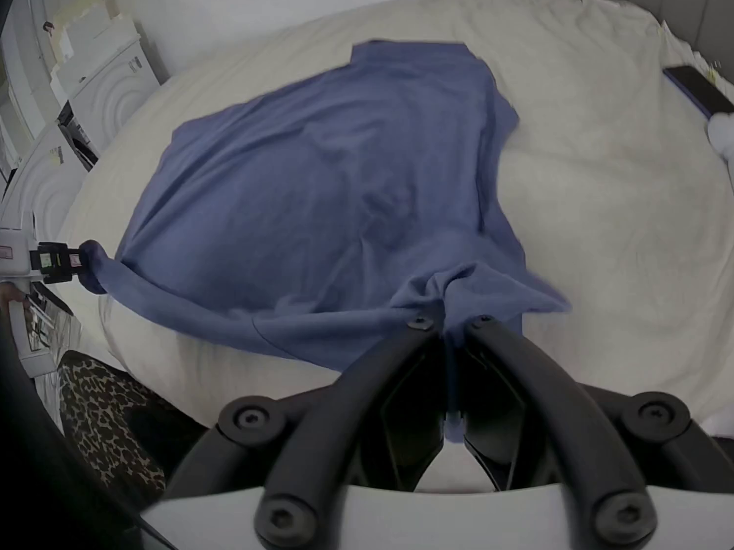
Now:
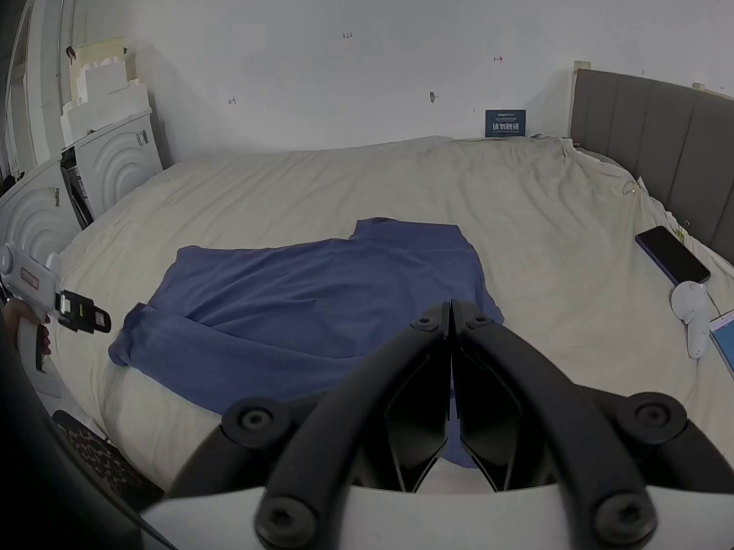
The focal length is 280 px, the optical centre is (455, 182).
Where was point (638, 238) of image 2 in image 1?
[666, 71]
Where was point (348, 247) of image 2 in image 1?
[343, 72]
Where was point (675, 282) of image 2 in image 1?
[710, 115]
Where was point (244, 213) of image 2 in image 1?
[238, 80]
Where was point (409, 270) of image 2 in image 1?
[410, 82]
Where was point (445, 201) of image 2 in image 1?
[450, 29]
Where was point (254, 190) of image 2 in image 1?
[249, 62]
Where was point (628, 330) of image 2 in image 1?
[664, 148]
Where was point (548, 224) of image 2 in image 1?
[566, 46]
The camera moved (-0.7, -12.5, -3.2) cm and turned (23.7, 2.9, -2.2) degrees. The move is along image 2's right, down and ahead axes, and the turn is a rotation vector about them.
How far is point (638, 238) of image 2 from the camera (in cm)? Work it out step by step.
Match in image 1: (666, 71)
Lens distortion: too large to triangulate
Depth ≈ 46.9 cm
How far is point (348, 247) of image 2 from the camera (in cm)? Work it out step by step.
Match in image 1: (343, 72)
Lens distortion: too large to triangulate
Depth ≈ 47.7 cm
